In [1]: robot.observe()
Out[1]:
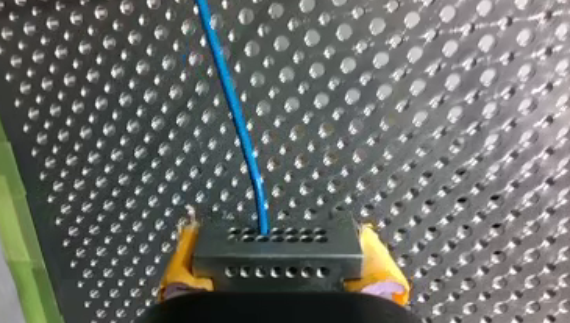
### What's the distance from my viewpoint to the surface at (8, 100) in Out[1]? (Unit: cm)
35.7

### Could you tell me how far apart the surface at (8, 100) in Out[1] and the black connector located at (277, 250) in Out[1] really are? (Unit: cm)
32.9

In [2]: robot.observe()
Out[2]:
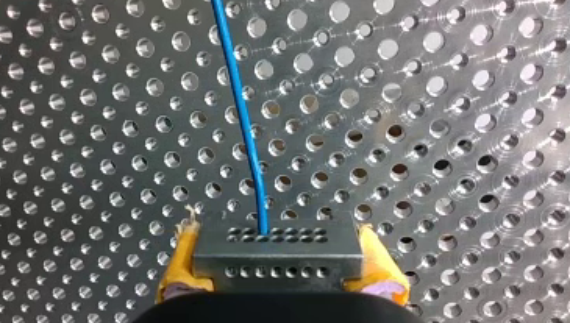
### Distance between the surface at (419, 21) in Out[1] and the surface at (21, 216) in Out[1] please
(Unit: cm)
34.4

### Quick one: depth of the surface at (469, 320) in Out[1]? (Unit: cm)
33.5

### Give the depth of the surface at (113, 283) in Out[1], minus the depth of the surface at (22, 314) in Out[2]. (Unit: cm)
7.9

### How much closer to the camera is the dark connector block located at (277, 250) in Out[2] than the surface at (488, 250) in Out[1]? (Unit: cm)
20.4

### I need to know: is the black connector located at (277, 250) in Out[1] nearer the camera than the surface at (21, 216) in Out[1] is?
Yes

